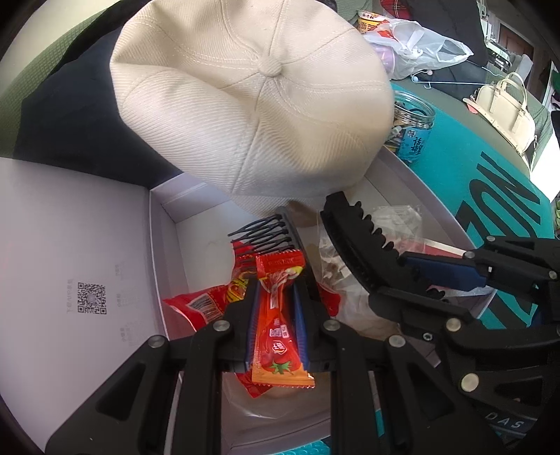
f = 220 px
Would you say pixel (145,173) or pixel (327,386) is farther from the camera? Pixel (145,173)
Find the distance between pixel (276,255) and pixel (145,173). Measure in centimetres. 13.9 cm
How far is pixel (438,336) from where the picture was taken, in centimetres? 6.1 cm
